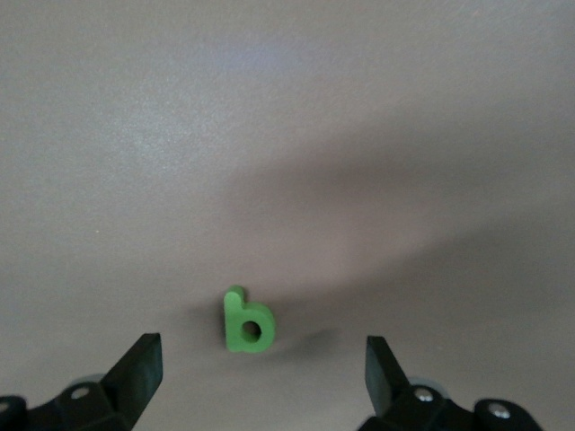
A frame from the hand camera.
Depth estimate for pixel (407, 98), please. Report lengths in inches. 6.0 inches
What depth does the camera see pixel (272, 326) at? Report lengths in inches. 6.7 inches
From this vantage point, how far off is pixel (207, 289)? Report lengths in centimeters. 17.6 centimeters
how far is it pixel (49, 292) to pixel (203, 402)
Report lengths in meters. 0.101 meters
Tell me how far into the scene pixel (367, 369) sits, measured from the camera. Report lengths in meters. 0.143 meters
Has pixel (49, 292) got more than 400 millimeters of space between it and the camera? No
